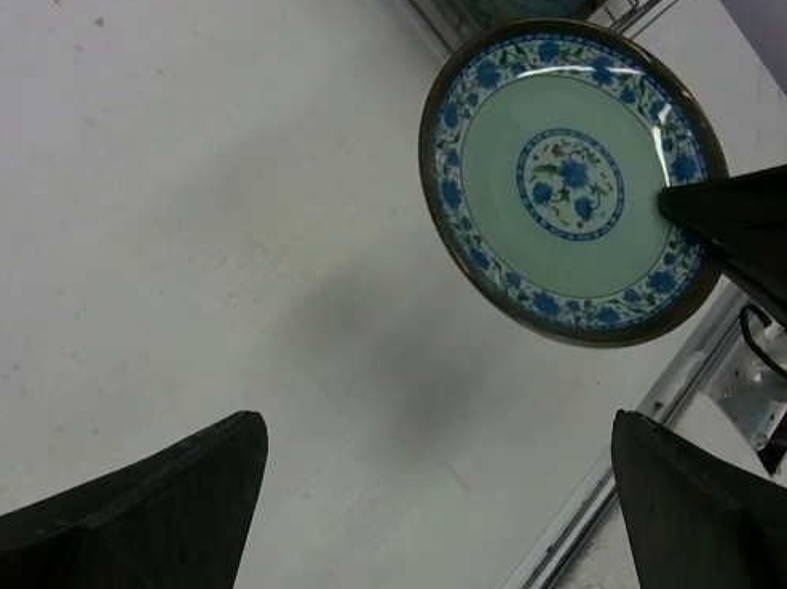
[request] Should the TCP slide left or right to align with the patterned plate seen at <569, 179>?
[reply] My answer: right.
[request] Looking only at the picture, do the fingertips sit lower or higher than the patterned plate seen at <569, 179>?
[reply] In the picture, the fingertips appear lower than the patterned plate seen at <569, 179>.
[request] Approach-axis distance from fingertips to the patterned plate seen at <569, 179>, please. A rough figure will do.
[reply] 16cm from the fingertips.
